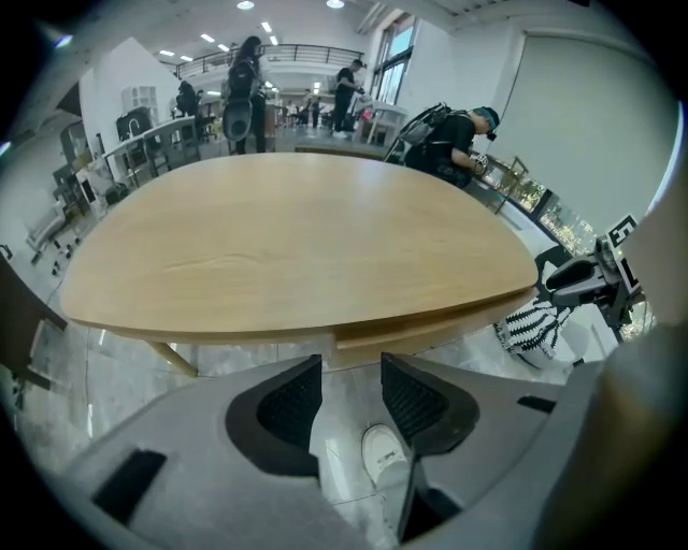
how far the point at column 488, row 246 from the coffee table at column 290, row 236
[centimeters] About 27.6 cm.
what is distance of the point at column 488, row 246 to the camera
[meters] About 0.206 m.
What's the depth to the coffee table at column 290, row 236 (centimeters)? About 14.1 cm.
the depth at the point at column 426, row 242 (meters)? About 0.173 m.
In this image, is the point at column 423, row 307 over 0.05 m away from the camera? Yes.
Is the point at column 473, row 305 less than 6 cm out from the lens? No.
